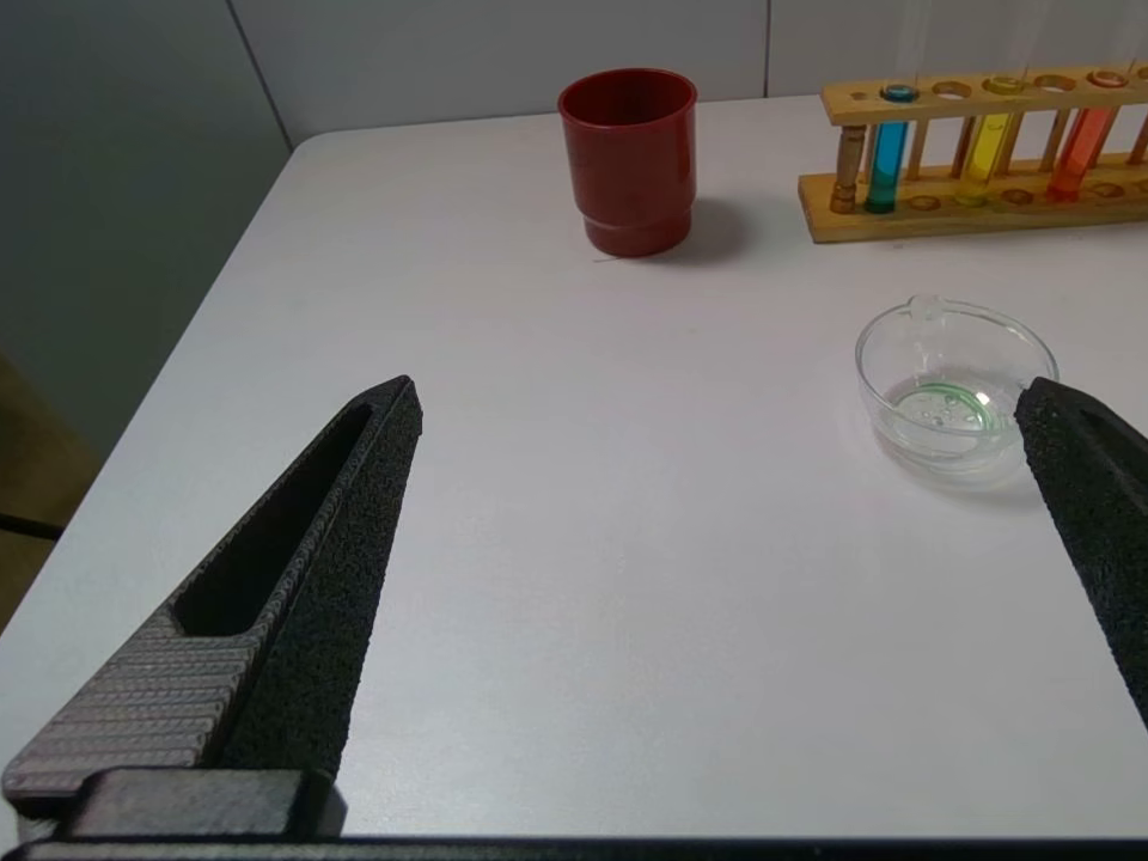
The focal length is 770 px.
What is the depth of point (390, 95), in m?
0.63
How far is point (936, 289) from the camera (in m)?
0.45
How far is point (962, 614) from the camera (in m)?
0.31
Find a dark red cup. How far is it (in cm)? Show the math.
Pixel: (627, 160)
Edge pixels: (627, 68), (627, 257)
Span in the image = 257 - 68 = 189 px
True span ≈ 11.6 cm
Depth = focal length * true span / span in the image = 770 * 11.6 / 189 = 47.3 cm
